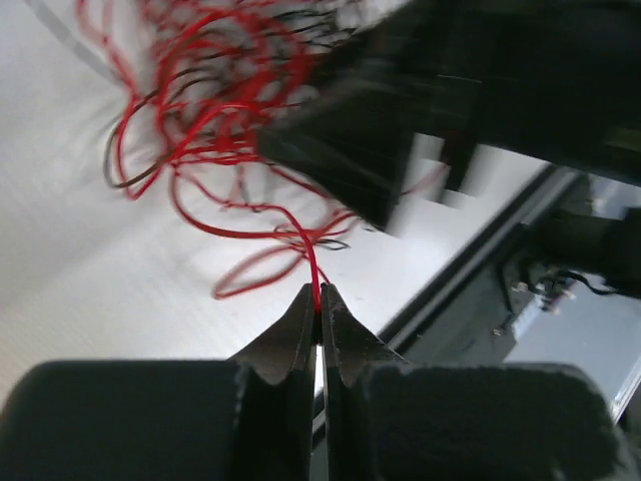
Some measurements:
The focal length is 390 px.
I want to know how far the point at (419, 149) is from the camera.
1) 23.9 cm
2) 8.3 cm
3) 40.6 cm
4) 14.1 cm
4
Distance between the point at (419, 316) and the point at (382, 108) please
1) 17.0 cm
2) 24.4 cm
2
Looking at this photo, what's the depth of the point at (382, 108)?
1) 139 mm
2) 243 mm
1
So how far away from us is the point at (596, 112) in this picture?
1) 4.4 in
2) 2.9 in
1
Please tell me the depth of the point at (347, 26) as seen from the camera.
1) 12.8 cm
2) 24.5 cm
2
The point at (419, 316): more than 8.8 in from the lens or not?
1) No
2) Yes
2
